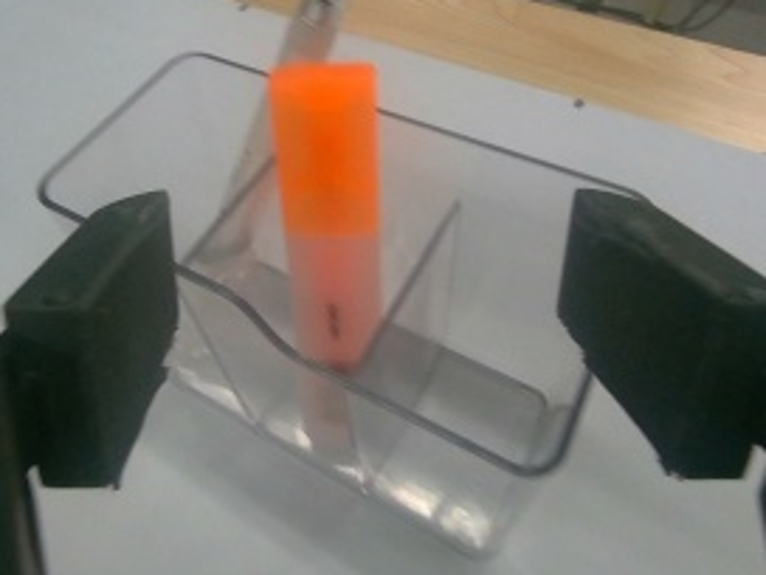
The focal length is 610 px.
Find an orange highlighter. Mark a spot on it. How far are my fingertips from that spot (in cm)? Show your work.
Where the fingertips would meet: pixel (374, 272), depth ~ 11.2 cm
Orange highlighter: pixel (319, 91), depth ~ 13.5 cm
Ahead = object depth - fingertip depth = 13.5 - 11.2 = 2.3 cm
Right of the fingertips ~ -1.0 cm
Down from the fingertips ~ -3.9 cm
Straight-line distance = sqrt(ahead**2 + right**2 + down**2) = sqrt(2.3**2 + (-1.0)**2 + (-3.9)**2) = 4.6 cm
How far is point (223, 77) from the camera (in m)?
0.169
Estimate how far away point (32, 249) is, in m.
0.266
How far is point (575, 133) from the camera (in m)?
0.279
